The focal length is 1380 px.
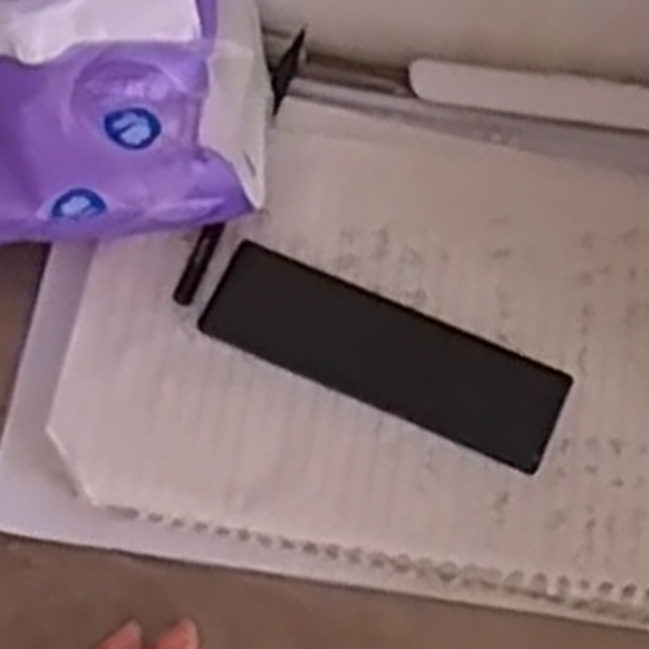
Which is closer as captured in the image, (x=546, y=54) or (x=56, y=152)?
(x=56, y=152)

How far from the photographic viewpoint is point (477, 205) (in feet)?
1.818

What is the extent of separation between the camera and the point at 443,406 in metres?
0.527

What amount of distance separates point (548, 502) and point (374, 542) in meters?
0.066

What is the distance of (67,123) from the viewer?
1.642 feet

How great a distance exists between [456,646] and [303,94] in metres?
0.229

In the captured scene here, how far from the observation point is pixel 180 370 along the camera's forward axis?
20.86 inches

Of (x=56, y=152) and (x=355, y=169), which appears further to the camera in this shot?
(x=355, y=169)

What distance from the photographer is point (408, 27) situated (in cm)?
56.6

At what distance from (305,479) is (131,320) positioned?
9.1 cm

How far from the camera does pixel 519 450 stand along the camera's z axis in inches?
20.30

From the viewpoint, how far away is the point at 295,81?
0.570 metres

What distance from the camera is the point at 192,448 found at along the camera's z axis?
51.8 cm

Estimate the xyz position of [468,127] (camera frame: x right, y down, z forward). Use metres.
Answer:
(0.059, -0.081, 0.566)

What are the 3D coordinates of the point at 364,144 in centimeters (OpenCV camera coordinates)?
(1.6, -7.2, 55.8)

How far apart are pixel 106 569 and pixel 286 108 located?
19.7 centimetres

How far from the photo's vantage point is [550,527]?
0.503 m

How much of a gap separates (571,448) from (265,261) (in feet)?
0.455

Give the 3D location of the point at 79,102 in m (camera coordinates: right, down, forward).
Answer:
(-0.086, -0.079, 0.499)

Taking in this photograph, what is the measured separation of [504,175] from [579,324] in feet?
0.226
